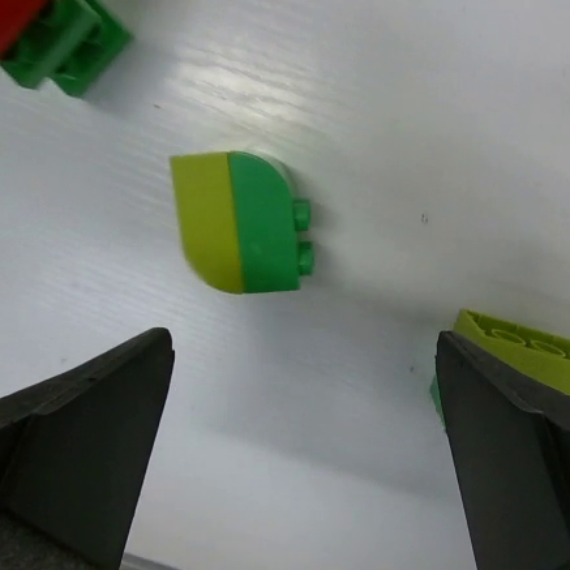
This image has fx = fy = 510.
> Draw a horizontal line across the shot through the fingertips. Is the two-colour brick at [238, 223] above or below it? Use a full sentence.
The two-colour brick at [238, 223] appears above the fingertips in the shot.
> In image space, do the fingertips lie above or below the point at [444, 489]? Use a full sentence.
The fingertips appear above the point at [444, 489] in the camera image.
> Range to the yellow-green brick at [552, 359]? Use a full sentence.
The picture puts the yellow-green brick at [552, 359] at a depth of 17.6 cm.
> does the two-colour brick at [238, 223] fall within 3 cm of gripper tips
no
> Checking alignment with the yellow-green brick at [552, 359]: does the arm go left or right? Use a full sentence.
Relative to the gripper, the yellow-green brick at [552, 359] is on the right.
